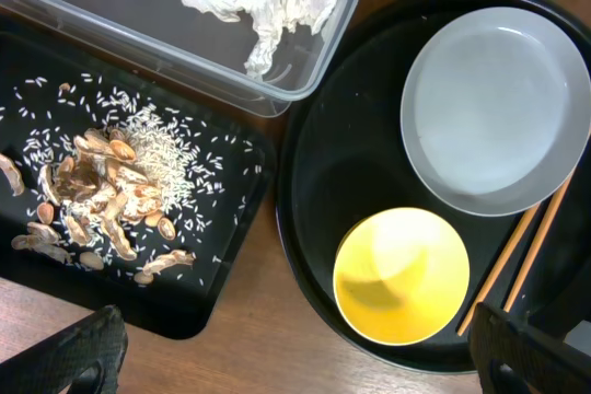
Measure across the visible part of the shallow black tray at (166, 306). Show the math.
Actual size ≈ 19.5 cm
Edges: (55, 295), (140, 79)
Size in the image = √((140 - 55)² + (295 - 79)²) = 232 px
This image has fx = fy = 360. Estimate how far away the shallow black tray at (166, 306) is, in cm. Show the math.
Depth = focal length · actual size / size in the image = 360 · 19.5 / 232 = 30.3 cm
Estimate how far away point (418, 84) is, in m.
0.330
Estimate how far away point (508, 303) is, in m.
0.362
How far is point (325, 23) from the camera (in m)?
0.298
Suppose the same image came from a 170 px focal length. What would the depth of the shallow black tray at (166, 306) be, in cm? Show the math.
Depth = focal length · actual size / size in the image = 170 · 19.5 / 232 = 14.3 cm
